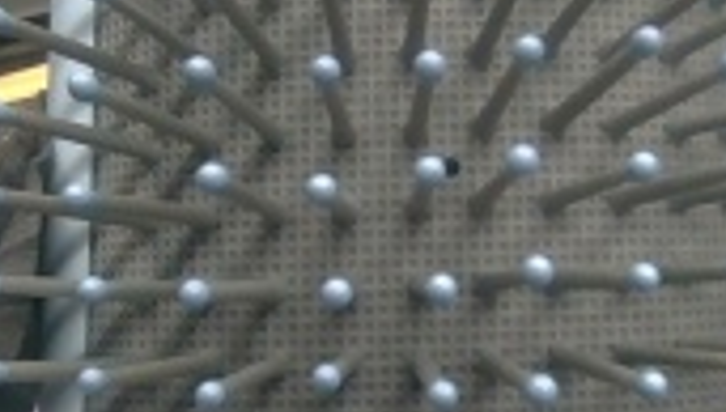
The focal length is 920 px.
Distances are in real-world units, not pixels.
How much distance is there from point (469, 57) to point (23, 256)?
48mm

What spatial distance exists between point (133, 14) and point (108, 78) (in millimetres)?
10

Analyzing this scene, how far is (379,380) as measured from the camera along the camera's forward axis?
0.089 m

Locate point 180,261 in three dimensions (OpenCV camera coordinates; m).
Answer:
(-0.018, 0.006, 0.091)

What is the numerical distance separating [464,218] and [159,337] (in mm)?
32

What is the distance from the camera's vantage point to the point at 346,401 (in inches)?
3.51

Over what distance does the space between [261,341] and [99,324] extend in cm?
1.6

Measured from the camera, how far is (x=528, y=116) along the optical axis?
0.306 feet

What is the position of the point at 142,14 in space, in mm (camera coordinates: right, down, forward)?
(-21, -18, 87)

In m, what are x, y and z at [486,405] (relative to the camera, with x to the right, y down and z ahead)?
(0.012, 0.019, 0.089)

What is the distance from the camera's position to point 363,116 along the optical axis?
3.63 inches

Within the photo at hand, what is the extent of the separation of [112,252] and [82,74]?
0.059 feet

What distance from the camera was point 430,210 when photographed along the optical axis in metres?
0.091

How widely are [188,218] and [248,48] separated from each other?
0.061 feet

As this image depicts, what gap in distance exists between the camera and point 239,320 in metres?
0.090

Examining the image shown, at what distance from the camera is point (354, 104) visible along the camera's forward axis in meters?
0.092

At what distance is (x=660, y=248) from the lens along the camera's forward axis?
9.3 cm

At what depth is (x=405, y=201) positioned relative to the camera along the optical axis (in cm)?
9.1
